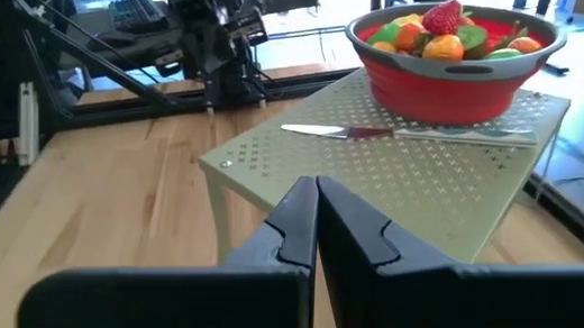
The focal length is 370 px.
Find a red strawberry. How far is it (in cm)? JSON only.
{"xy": [441, 18], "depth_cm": 31.1}
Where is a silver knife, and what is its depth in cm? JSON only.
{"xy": [492, 137], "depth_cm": 31.7}
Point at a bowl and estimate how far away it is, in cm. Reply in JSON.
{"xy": [439, 92], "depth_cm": 30.7}
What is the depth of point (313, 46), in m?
3.535
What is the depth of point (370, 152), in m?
0.326
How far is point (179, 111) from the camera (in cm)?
75.2
